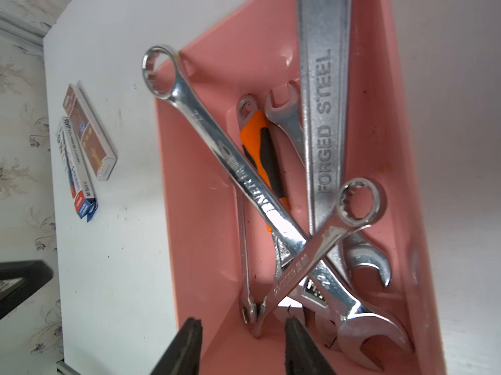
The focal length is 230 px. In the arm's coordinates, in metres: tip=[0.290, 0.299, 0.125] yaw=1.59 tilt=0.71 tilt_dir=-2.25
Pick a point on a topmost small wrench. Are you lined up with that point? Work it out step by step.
Topmost small wrench: at (315, 259)
Going straight down, the gripper lands at: (295, 279)
Offset right in the image ≈ 0.015 m
Offset up in the image ≈ 0.017 m
Image right, in the arm's axes = (cos(yaw), sin(yaw)) = (cos(1.59), sin(1.59)) = (-0.019, 1.000)
Image up, in the arm's axes = (-sin(yaw), cos(yaw)) = (-1.000, -0.019)
Move = offset right × image right + offset up × image up = 0.015 × (-0.019, 1.000) + 0.017 × (-1.000, -0.019) = (-0.017, 0.015) m
Goal = tip + move = (0.290, 0.299) + (-0.017, 0.015) = (0.273, 0.314) m
Length of the move = √((-0.017)² + 0.015²) = 0.023 m
Lined up (within 0.02 m)? 0.023 ≥ 0.02, so no
